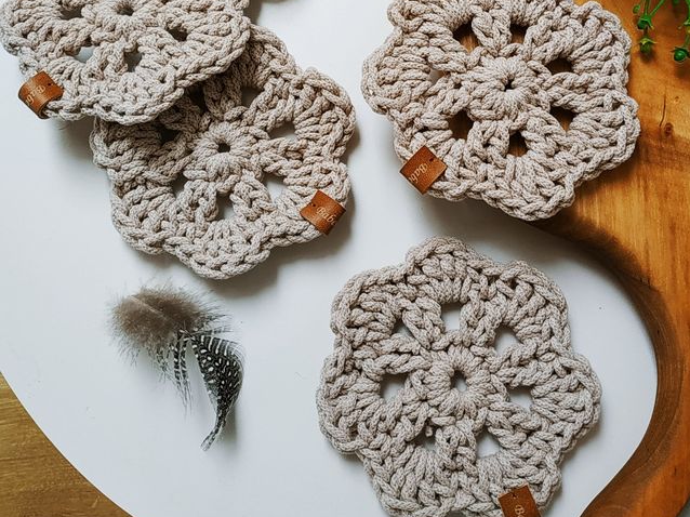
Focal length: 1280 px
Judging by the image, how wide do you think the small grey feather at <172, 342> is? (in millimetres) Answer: 36 millimetres
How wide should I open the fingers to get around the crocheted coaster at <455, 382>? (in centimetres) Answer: 12.1 centimetres
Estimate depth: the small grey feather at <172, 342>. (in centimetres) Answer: 54.5 centimetres
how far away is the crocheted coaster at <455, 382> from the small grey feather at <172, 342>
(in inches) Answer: 4.8 inches
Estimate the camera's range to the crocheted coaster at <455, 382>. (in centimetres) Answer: 55.0 centimetres
